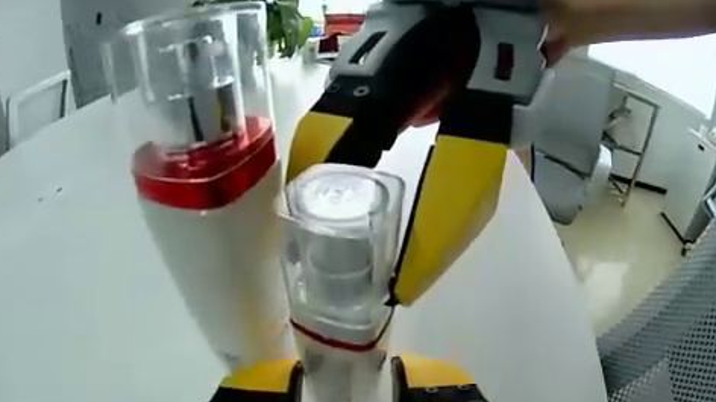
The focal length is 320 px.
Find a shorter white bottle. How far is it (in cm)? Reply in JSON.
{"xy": [340, 214], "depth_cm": 7.3}
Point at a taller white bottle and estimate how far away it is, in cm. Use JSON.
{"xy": [185, 70], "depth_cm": 6.4}
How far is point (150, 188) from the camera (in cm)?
7.7
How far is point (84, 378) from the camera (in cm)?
13.4
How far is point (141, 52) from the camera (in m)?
0.057
